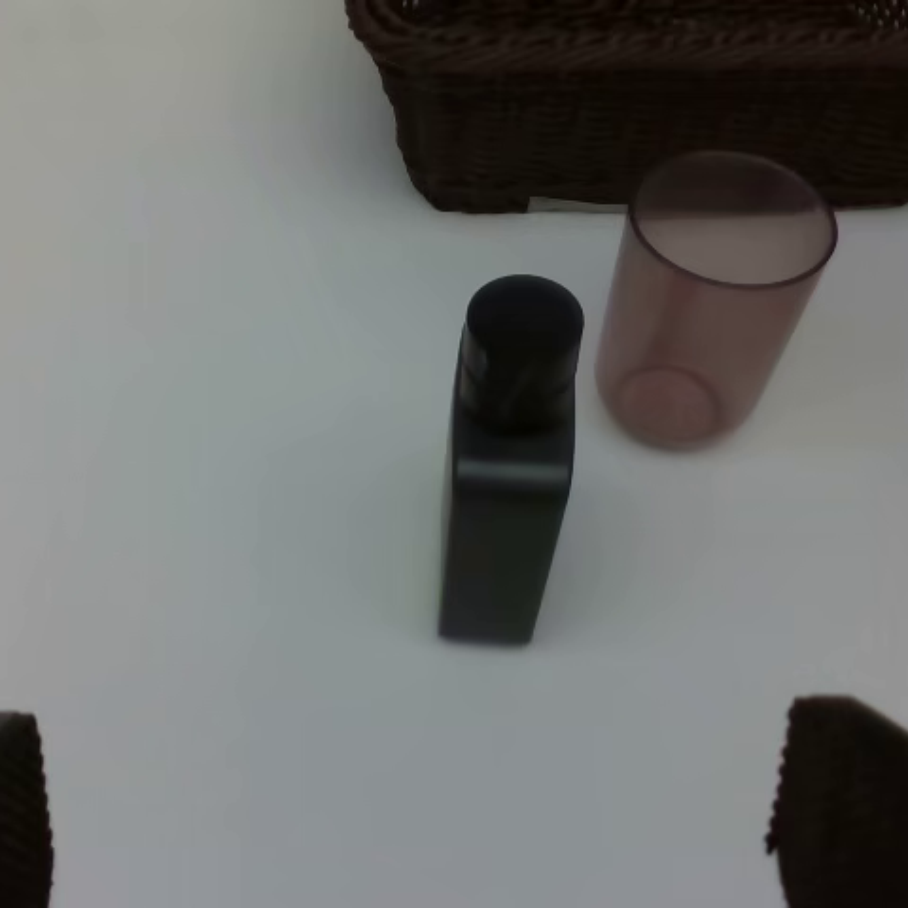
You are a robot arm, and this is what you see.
Suppose a tracker confused the two and placed the mauve cup at the dark pump bottle at column 511, row 407's location. In the image, is its error toward the right or left? Answer: left
If you pan a magnifier downward starting at the photo's top edge, which of the dark pump bottle at column 511, row 407 or the mauve cup does it pass over first? Answer: the mauve cup
Seen from the wrist camera, if the gripper carried a box over to the mauve cup, which way would the gripper move, right or left? Answer: right
